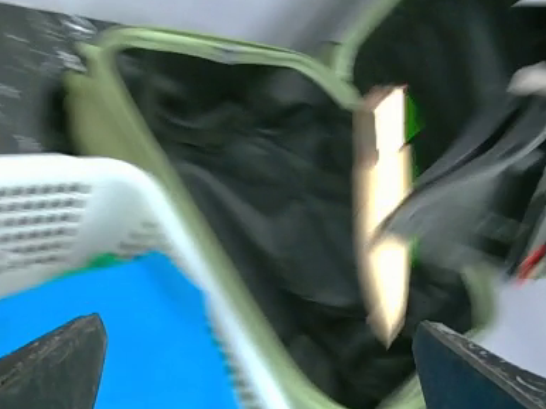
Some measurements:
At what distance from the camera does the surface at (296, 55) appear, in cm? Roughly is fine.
71 centimeters
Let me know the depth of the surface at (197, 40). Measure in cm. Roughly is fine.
58 centimeters
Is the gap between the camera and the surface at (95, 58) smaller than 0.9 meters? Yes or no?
Yes
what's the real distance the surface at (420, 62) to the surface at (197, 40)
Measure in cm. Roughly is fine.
31 centimeters
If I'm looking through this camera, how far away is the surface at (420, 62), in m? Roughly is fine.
0.74 meters
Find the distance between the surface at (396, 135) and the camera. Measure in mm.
263 millimeters
